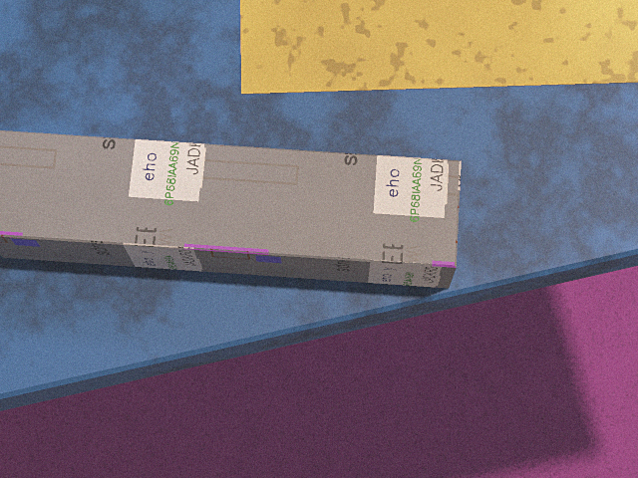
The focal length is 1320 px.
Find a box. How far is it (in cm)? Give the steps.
Position in the image: (228, 208)
Opposite edges: (223, 272), (231, 146)
Apparent span = sqrt((231 - 223)^2 + (272 - 146)^2) = 126 px
Real span: about 5.7 cm
Depth = focal length * real span / apparent span = 1320 * 5.7 / 126 = 59.7 cm
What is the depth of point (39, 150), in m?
0.566
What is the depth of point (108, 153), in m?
0.565
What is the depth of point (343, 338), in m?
1.299
